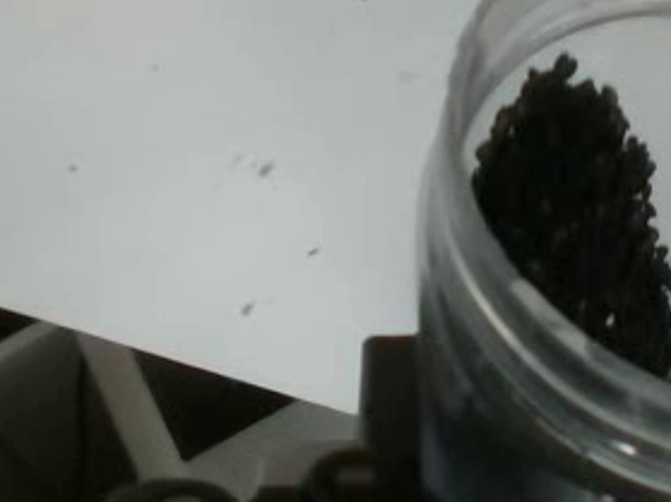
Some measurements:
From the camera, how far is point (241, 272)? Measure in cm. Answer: 60.2cm
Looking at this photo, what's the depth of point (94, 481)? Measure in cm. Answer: 133.1cm
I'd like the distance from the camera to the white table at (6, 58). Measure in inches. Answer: 15.6in
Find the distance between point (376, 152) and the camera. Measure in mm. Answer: 554mm
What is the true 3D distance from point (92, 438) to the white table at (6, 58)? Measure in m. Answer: 0.969m
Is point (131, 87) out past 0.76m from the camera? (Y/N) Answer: N
